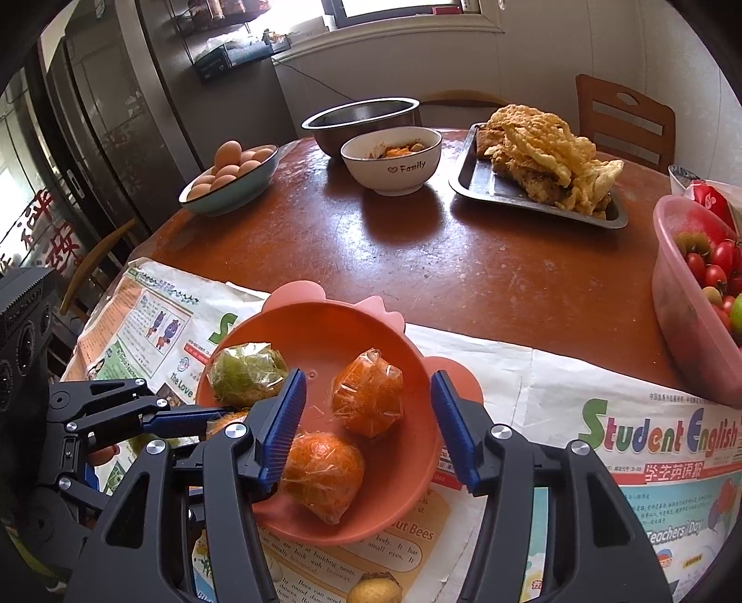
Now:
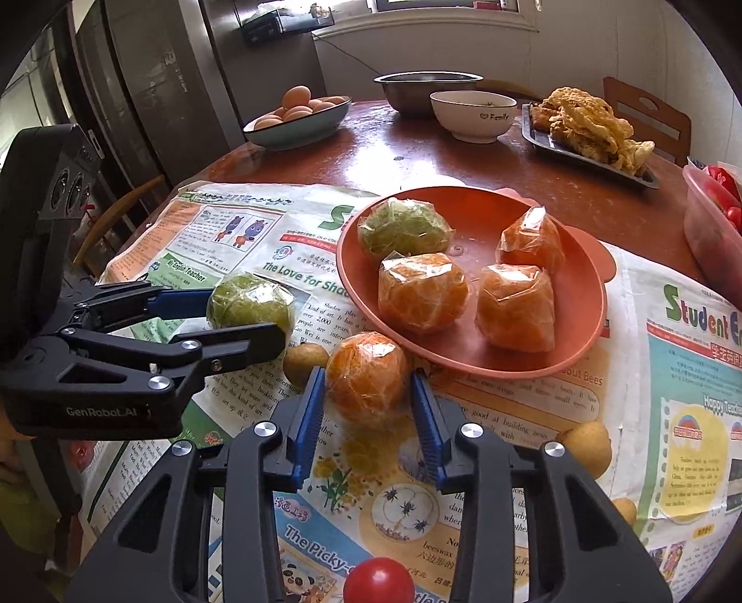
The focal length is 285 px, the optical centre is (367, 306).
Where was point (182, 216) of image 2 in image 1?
[129, 296]
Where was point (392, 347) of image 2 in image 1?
hidden
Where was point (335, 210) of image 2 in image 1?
[224, 319]
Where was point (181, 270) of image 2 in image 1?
[124, 363]
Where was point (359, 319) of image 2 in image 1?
hidden
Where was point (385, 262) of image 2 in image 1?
[212, 422]
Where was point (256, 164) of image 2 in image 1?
[192, 233]
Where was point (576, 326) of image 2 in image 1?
[393, 494]
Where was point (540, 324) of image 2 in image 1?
[319, 507]
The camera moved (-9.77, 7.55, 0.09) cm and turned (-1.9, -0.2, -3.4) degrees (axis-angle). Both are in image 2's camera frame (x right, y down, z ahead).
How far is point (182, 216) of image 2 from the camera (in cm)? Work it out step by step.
In image 1: (129, 296)
Lens distortion: too large to triangulate
Depth by eye: about 30.5 cm
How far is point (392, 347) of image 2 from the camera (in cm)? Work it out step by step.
In image 1: hidden, so can't triangulate
Depth by eye: about 11.0 cm
